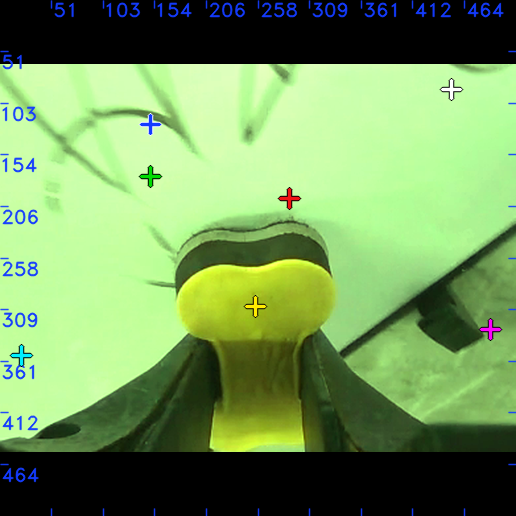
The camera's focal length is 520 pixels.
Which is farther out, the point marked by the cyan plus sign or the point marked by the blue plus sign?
The point marked by the cyan plus sign is further.
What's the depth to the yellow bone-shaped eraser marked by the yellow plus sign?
118 mm or so.
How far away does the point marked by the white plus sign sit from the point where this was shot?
The depth is 133 mm.
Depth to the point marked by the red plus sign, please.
Its depth is about 142 mm.
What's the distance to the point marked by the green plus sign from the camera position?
Roughly 129 mm from the viewpoint.
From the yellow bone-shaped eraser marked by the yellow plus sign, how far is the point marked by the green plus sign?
42 mm or so.
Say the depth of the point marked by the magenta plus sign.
203 mm or so.
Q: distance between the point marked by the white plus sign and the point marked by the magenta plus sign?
Around 110 mm, point to point.
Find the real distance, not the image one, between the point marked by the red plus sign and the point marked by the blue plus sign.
Estimated: 42 mm.
